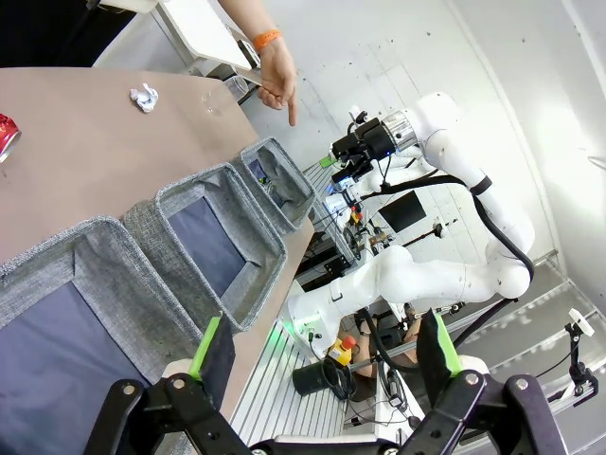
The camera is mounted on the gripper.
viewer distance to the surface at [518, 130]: 298.4 cm
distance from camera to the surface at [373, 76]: 323.3 cm
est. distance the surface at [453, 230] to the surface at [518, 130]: 132.2 cm
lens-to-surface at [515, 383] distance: 8.7 cm
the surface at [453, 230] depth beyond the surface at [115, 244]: 322.7 cm
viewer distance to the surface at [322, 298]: 99.3 cm
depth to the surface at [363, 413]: 104.6 cm
